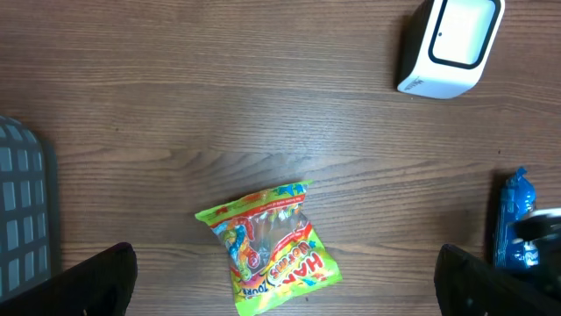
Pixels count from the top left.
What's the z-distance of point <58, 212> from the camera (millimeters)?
358
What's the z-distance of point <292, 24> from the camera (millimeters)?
398
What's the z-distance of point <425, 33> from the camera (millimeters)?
341
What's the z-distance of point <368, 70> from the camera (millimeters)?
408
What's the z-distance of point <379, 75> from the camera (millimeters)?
409
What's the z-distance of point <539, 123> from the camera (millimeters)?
434
